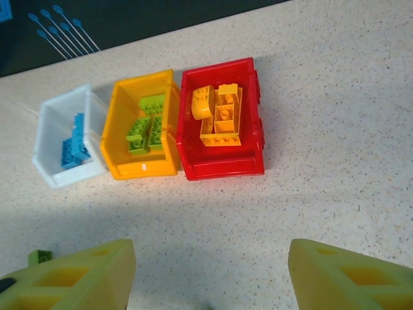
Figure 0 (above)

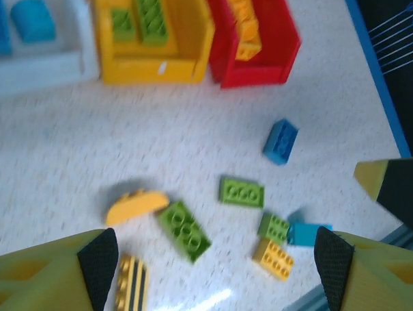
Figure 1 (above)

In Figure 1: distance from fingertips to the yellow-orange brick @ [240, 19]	358 millimeters.
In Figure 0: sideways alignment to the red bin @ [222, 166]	Right by 20 millimeters.
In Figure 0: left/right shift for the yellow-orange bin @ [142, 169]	Left by 111 millimeters.
